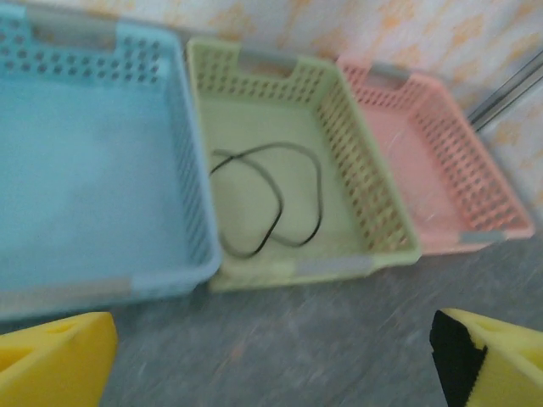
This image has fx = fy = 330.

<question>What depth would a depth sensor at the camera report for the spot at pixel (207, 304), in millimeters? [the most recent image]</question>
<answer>316 millimetres</answer>
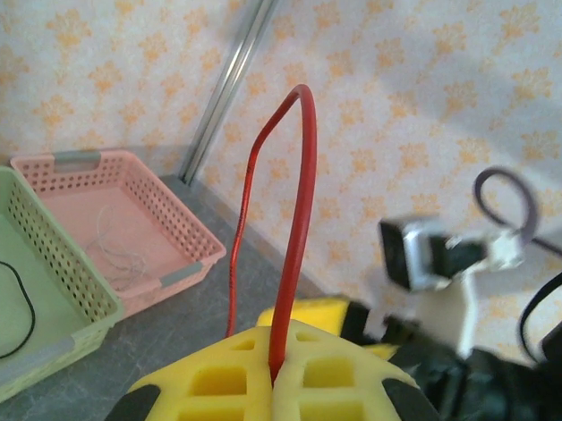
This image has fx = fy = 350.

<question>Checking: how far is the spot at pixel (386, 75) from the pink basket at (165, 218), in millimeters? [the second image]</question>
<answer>479 millimetres</answer>
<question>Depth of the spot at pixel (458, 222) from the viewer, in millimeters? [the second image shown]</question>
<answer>631 millimetres</answer>
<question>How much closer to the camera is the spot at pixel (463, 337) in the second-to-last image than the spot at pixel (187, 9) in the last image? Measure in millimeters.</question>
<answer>506 millimetres</answer>
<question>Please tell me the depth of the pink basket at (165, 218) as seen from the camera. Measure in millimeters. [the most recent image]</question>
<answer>649 millimetres</answer>
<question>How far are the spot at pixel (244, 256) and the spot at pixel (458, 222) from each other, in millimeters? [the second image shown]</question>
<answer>415 millimetres</answer>
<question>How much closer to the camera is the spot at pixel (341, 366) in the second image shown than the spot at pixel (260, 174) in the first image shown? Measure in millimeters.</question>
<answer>346 millimetres</answer>
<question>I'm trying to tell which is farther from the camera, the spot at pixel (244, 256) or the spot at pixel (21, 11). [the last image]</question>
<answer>the spot at pixel (244, 256)</answer>
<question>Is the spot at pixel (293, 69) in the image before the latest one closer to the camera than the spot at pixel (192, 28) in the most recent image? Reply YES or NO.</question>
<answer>YES</answer>
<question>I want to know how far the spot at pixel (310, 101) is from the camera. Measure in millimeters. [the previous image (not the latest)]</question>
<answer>500 millimetres</answer>
